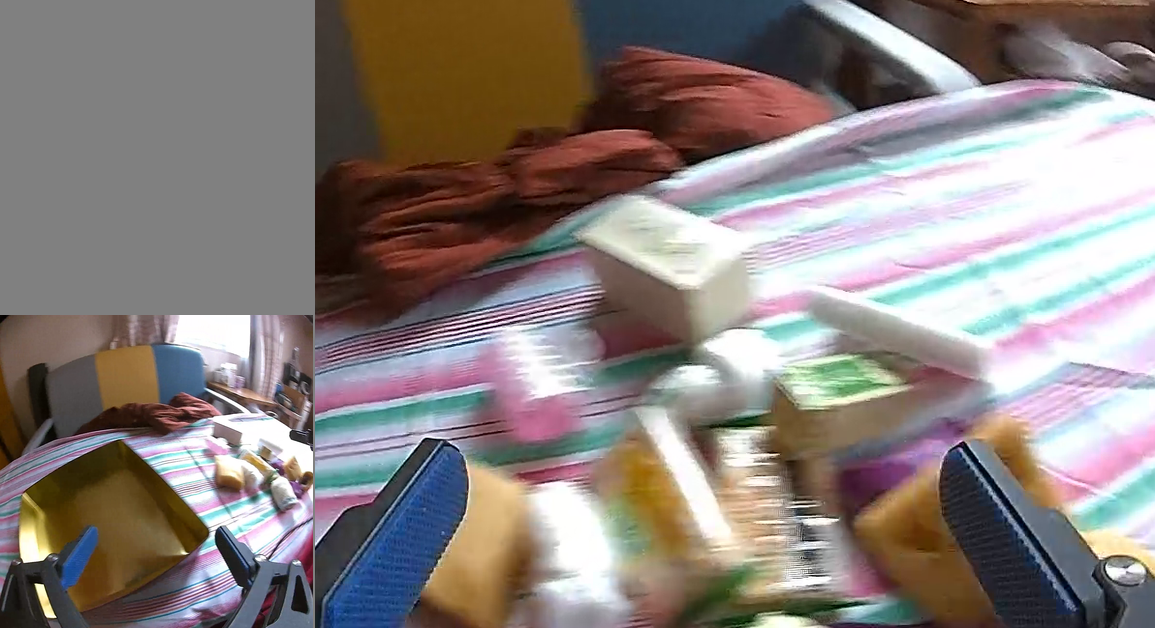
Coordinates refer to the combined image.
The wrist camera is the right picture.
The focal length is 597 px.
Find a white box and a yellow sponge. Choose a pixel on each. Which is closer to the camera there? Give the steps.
White box: pixel (668, 261), depth ≈ 33.0 cm
Yellow sponge: pixel (483, 561), depth ≈ 21.1 cm
Comparison: 21.1 < 33.0
Closer to the camera: yellow sponge
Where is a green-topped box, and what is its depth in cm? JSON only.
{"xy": [843, 396], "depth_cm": 24.7}
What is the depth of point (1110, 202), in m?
0.393
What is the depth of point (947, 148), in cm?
47.8
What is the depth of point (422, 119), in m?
0.896
